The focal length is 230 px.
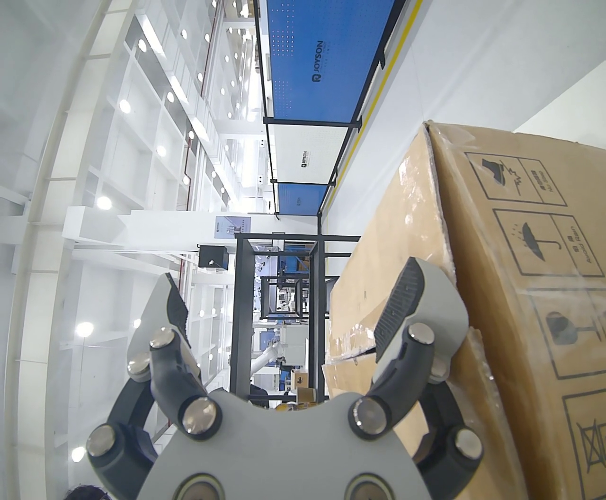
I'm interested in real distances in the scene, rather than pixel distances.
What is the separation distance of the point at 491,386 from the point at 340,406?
6.1 centimetres

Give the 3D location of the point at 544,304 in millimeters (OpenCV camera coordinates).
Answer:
(94, 19, 79)

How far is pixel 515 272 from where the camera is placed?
84 mm

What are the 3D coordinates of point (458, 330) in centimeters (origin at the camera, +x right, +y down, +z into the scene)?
(5.7, 2.8, 7.8)

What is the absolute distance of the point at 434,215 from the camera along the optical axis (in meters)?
0.109

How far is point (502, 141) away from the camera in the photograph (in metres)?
0.119

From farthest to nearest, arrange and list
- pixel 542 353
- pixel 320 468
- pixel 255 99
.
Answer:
pixel 255 99
pixel 542 353
pixel 320 468

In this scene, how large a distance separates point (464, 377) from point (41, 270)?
12.874 feet

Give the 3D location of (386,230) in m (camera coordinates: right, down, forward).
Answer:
(0.066, -0.014, 0.165)

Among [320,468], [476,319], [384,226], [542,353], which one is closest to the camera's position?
[320,468]

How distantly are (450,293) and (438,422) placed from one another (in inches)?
1.69

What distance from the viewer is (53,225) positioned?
102.86 inches

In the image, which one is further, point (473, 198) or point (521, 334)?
point (473, 198)

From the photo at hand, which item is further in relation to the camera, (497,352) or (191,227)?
(191,227)

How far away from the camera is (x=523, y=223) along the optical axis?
0.094m

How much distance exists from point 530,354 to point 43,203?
411.5 cm

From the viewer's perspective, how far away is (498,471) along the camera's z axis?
0.241ft

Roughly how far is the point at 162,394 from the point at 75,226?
3698 mm

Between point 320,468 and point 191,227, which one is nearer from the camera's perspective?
point 320,468

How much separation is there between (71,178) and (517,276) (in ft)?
13.080

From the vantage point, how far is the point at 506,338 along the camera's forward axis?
80 mm

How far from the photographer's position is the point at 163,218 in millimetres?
3610

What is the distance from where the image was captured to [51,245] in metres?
2.586
